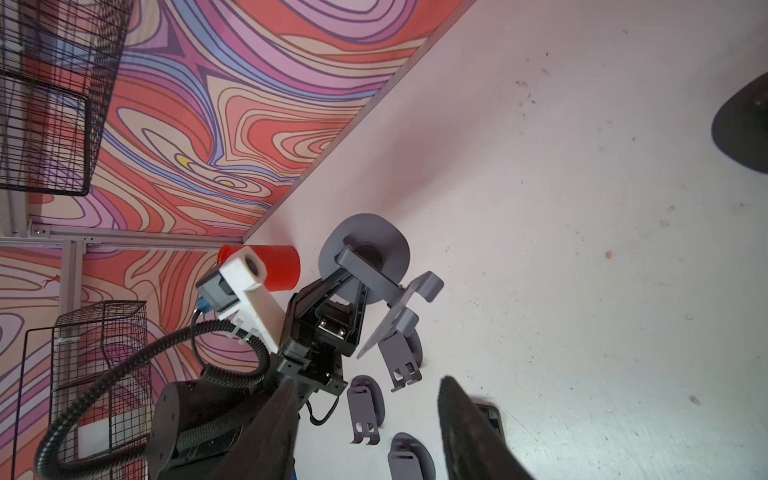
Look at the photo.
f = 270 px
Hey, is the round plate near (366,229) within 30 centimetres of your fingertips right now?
yes
